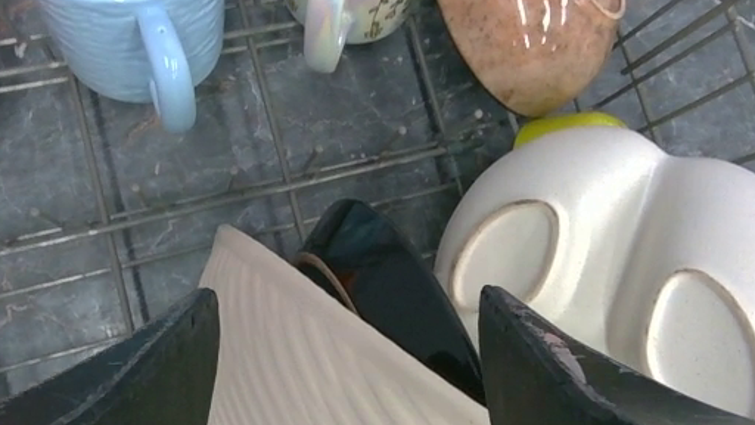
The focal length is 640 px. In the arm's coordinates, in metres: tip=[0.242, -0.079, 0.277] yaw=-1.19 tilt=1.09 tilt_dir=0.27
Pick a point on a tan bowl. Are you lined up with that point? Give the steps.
Tan bowl: pixel (524, 8)
Spot straight below the gripper: (304, 316)
Offset right in the image ≈ 0.122 m
Offset up in the image ≈ 0.162 m
Image right, in the arm's axes = (cos(yaw), sin(yaw)) = (cos(-1.19), sin(-1.19)) = (0.372, -0.928)
Image up, in the arm's axes = (-sin(yaw), cos(yaw)) = (0.928, 0.372)
Move = offset right × image right + offset up × image up = 0.122 × (0.372, -0.928) + 0.162 × (0.928, 0.372) = (0.196, -0.053) m
Goal = tip + move = (0.242, -0.079) + (0.196, -0.053) = (0.438, -0.132) m
Length of the move = √(0.196² + (-0.053)²) = 0.203 m
Lined up (within 0.02 m)? 0.203 ≥ 0.02, so no
